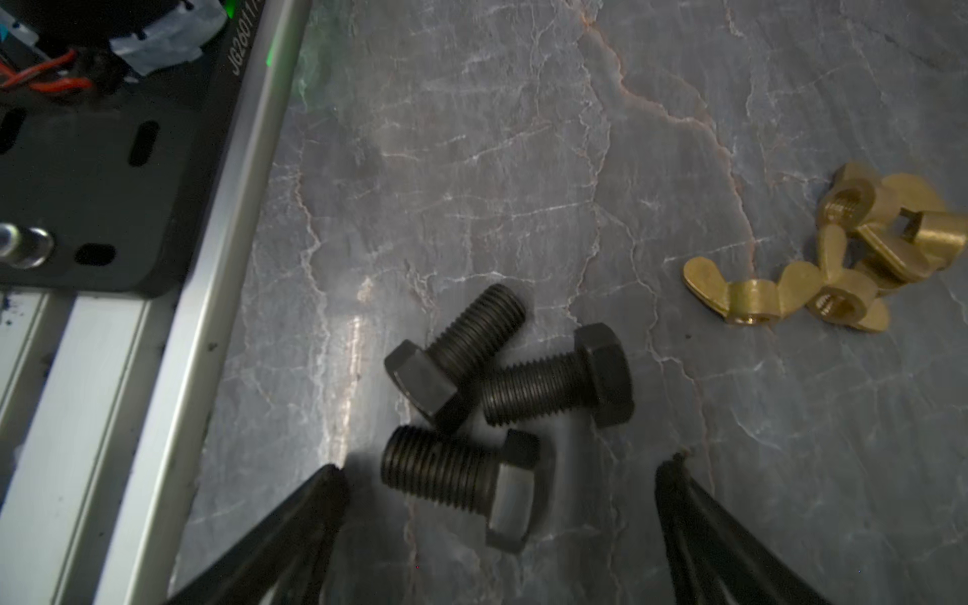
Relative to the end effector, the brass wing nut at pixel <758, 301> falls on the right.
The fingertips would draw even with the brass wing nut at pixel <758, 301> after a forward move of 0.032 m.
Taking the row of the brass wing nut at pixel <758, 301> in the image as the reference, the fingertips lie below it.
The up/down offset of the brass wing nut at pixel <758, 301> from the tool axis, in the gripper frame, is 0.039 m up.
